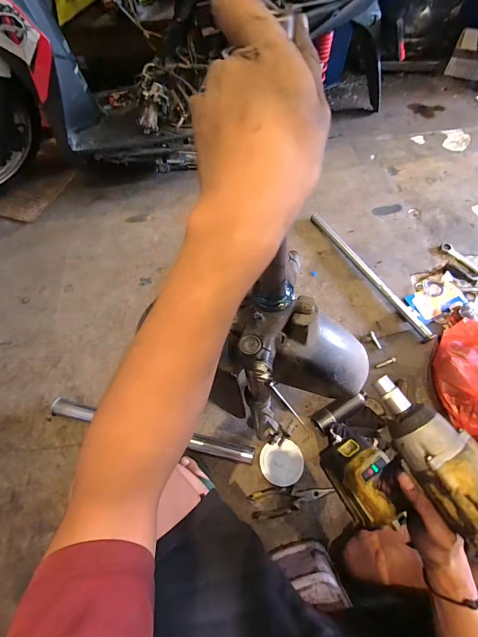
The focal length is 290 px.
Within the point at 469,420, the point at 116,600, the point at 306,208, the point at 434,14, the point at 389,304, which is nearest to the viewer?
the point at 116,600

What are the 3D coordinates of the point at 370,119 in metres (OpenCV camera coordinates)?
(0.584, -0.882, 1.306)

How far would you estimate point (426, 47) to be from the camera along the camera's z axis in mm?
1555

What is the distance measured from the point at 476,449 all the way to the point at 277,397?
0.51 metres

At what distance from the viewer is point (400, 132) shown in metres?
1.24

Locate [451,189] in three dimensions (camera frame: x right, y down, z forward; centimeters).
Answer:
(78.5, -47.5, 108.8)

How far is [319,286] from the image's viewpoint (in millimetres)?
925

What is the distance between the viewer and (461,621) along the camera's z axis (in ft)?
0.98

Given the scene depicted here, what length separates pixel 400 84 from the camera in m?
1.44

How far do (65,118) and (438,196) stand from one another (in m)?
1.29

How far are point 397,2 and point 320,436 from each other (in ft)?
6.93

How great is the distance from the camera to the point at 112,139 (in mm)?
1003

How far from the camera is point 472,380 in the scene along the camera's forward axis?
71.7 cm

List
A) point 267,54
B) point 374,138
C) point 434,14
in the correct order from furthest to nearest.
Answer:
point 434,14
point 374,138
point 267,54

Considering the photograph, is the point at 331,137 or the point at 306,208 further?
the point at 331,137

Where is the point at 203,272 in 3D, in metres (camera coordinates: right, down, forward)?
(-0.021, -0.027, 0.173)

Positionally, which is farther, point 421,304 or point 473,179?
point 473,179

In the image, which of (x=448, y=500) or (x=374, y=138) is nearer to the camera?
(x=448, y=500)

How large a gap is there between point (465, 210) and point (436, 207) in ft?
0.33

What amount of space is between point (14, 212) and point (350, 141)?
1.38m

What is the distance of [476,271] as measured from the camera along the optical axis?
0.92 metres

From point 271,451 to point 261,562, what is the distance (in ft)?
1.02

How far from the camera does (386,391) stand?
1.029ft
